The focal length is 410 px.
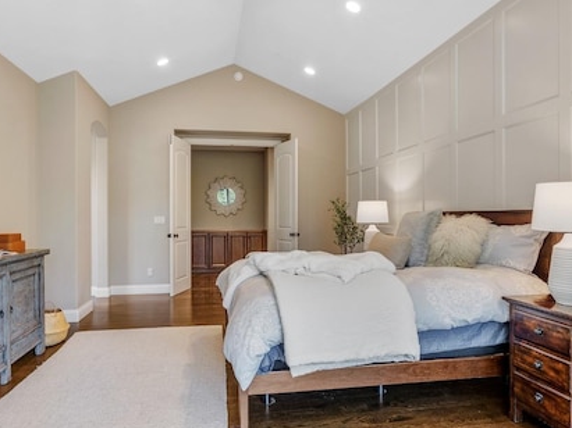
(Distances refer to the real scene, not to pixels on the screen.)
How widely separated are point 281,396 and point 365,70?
3850 millimetres

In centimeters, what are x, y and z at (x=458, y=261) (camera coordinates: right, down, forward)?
(124, 35, 296)

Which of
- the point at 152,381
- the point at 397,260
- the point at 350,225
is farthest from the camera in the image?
the point at 350,225

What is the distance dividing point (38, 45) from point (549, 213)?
14.0ft

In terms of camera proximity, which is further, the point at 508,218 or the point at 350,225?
the point at 350,225

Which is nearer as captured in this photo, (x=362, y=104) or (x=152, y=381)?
(x=152, y=381)

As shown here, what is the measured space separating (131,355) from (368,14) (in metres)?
3.74

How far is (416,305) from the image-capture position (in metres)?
2.38

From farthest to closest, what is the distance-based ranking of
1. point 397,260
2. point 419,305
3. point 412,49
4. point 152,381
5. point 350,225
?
point 350,225
point 412,49
point 397,260
point 152,381
point 419,305

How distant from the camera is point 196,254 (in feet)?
27.6

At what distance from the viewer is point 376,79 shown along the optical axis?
510 cm

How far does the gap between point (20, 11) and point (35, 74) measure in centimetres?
110

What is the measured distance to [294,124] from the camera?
6425 mm

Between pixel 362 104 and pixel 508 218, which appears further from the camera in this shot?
pixel 362 104

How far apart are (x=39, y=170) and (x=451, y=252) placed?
4.16 m

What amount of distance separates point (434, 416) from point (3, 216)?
386cm

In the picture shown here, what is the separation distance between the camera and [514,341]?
2326mm

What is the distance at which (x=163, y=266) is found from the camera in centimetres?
611

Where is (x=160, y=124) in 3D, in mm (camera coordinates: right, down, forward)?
(-1861, -1330, 6090)

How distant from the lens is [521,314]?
7.48 ft

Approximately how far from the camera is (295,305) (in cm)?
219

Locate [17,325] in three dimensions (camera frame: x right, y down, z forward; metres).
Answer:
(-2.01, 0.84, 3.02)

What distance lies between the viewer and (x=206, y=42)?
5.11 metres
